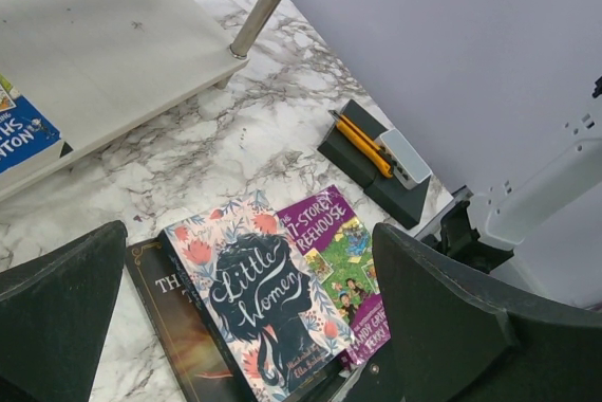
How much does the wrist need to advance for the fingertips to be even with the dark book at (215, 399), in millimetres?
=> 6 mm
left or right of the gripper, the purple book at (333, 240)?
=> right
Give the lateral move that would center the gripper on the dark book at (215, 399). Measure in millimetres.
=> left 40 mm
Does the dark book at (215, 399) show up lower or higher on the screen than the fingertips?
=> lower
